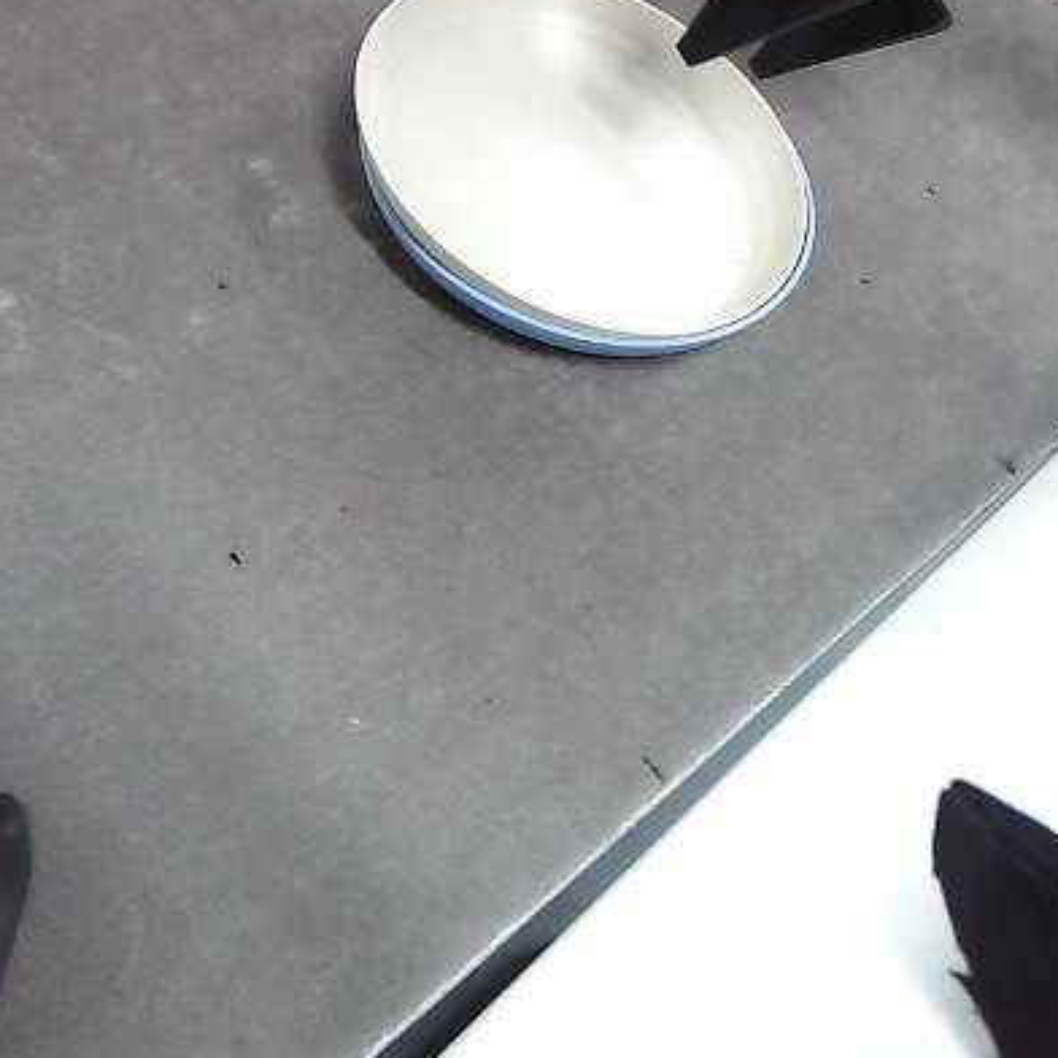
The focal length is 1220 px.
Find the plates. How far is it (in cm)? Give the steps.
Location: (573, 149)
Edges: (383, 12), (761, 317)
Apparent size = sqrt((761 - 383)**2 + (317 - 12)**2) = 486 px
Physical size ~ 20.4 cm
Distance = focal length * physical size / apparent size = 1220 * 20.4 / 486 = 51.2 cm
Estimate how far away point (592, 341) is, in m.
0.475
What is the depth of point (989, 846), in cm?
10.8
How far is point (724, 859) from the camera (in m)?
0.395
